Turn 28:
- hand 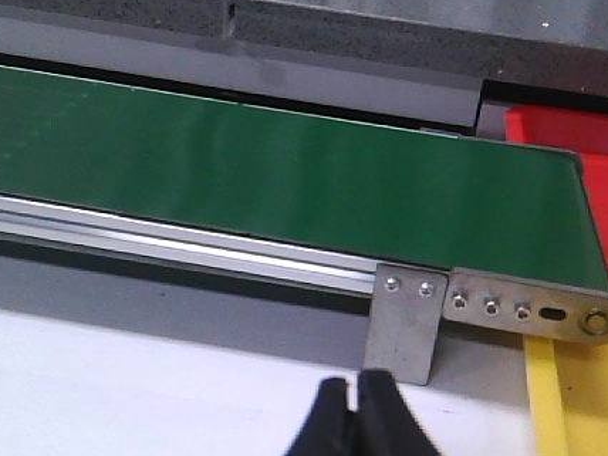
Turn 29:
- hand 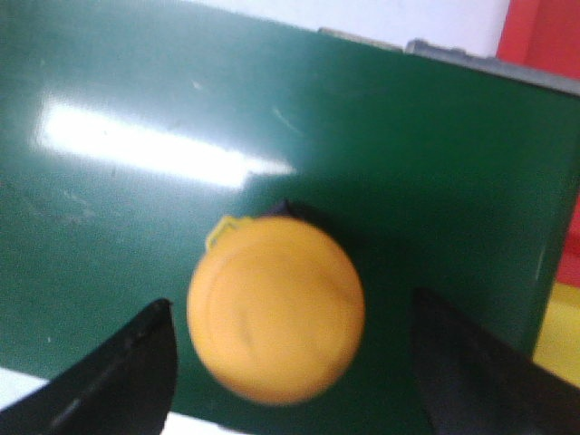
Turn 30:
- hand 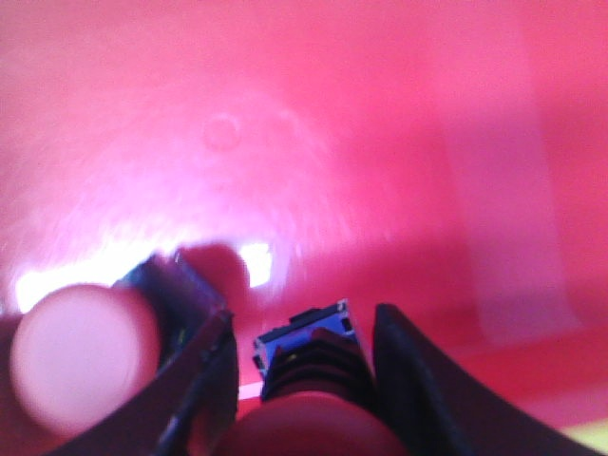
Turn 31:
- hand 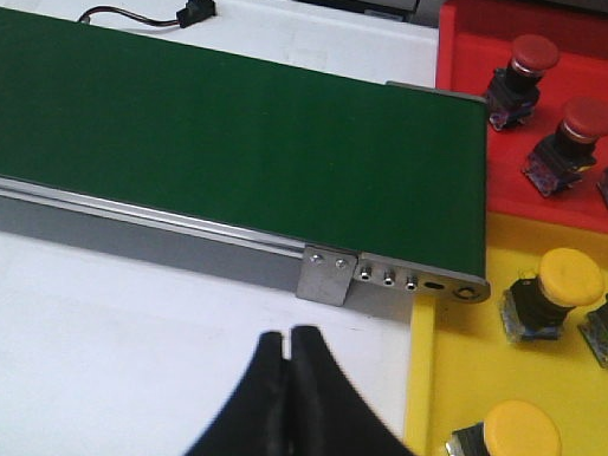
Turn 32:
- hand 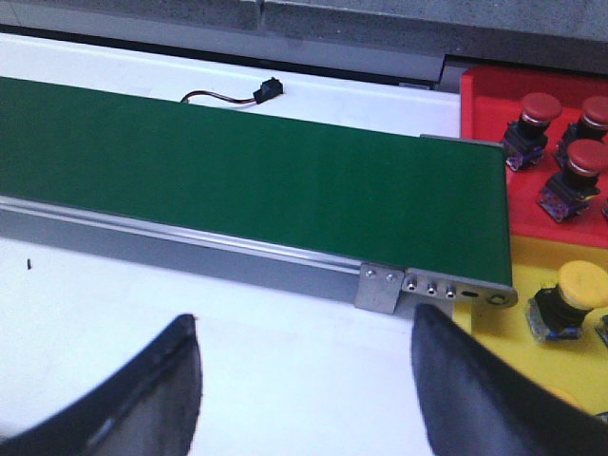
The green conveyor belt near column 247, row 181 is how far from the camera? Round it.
About 0.40 m.

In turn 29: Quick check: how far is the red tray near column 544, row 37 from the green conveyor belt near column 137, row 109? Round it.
0.20 m or so.

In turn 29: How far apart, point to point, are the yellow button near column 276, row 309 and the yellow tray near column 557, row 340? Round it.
I get 0.20 m.

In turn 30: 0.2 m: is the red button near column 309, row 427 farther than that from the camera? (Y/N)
N.

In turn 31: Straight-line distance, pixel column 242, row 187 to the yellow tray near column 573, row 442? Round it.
Approximately 0.26 m.

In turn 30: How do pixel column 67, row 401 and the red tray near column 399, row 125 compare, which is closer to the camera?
The closer one is pixel column 67, row 401.

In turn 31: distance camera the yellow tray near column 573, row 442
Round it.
Maybe 0.37 m.

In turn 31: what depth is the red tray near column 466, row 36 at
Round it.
I'd say 0.58 m.

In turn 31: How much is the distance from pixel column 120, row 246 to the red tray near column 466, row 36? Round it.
Around 0.39 m, point to point.

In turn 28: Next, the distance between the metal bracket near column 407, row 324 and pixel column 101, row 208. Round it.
It comes to 0.16 m.

